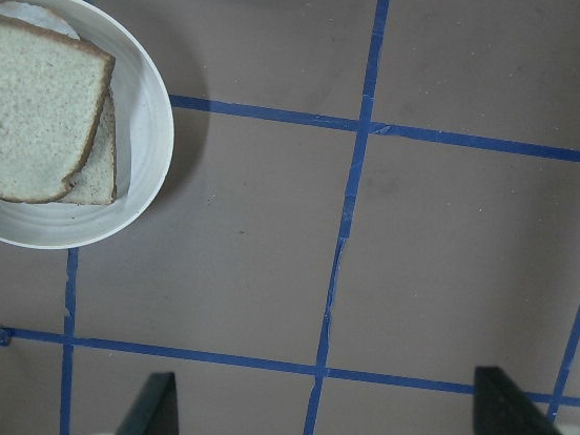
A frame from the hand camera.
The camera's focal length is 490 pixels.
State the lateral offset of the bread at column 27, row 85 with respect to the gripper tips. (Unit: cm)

left: 20.7 cm

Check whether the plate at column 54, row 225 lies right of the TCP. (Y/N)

N

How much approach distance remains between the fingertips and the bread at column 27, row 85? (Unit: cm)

roughly 22.1 cm

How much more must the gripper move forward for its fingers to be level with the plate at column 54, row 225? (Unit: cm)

roughly 26.8 cm

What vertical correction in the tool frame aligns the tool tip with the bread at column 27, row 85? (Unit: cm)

up: 12.3 cm

